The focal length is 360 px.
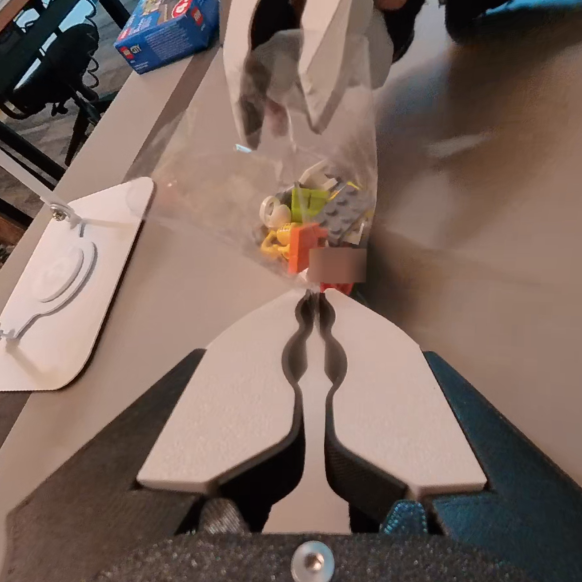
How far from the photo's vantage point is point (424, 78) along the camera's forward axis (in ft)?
0.906

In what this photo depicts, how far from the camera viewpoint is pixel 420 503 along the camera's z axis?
5.7cm

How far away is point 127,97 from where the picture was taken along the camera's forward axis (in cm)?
55.2

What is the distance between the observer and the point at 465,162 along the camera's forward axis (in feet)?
0.718

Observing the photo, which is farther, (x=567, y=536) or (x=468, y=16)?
(x=468, y=16)

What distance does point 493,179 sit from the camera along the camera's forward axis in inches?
8.05

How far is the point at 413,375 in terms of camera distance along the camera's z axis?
8.4 centimetres

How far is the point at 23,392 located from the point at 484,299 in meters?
0.365

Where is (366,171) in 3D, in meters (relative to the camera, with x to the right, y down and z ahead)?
(0.034, -0.051, 0.158)

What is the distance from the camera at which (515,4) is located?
0.267 metres

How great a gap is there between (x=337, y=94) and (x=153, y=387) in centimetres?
13.8

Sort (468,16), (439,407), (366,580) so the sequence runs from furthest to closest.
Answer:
(468,16)
(439,407)
(366,580)

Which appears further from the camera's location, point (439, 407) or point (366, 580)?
point (439, 407)

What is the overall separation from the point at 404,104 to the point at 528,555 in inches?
11.40

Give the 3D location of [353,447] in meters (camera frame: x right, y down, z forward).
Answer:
(0.013, 0.031, 0.067)

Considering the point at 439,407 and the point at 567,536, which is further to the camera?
the point at 439,407

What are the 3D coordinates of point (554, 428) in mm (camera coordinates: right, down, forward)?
(108, 57, 133)

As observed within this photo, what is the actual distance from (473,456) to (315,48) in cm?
15.9

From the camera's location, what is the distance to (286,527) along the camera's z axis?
0.536ft

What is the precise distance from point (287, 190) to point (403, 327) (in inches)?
3.58

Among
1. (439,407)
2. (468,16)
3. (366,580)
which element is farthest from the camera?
(468,16)

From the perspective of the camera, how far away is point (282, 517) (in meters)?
0.167

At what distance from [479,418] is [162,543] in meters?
0.063
